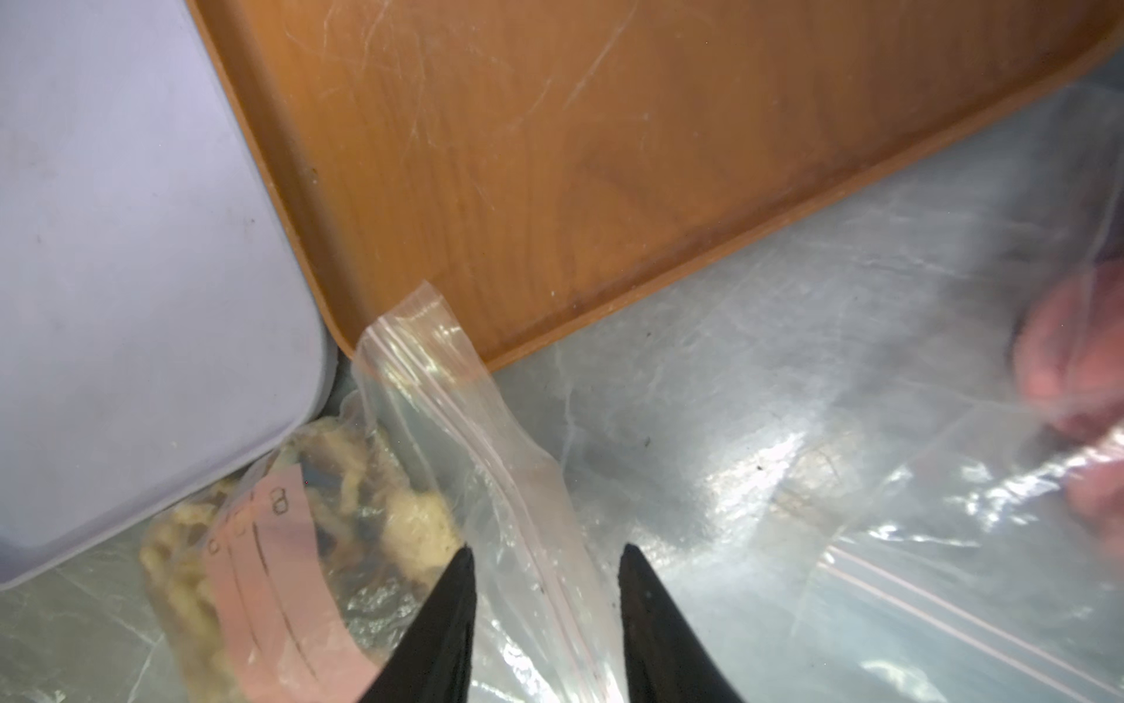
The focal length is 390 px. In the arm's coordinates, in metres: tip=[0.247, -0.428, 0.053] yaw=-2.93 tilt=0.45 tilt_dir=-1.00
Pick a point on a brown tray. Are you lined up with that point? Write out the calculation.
Brown tray: at (536, 154)
Going straight down, the gripper lands at: (566, 509)
Error right in the image ≈ -0.008 m
Error up in the image ≈ 0.102 m
Image right, in the arm's axes = (cos(yaw), sin(yaw)) = (cos(-2.93), sin(-2.93)) = (-0.978, -0.210)
Image up, in the arm's axes = (-sin(yaw), cos(yaw)) = (0.210, -0.978)
Move = error right * image right + error up * image up = -0.008 * (-0.978, -0.210) + 0.102 * (0.210, -0.978) = (0.029, -0.098) m
New position = tip + move = (0.247, -0.428) + (0.029, -0.098) = (0.276, -0.526) m
Length of the move = sqrt(0.029^2 + (-0.098)^2) = 0.102 m
Lined up (within 0.02 m)? 0.102 >= 0.02, so no
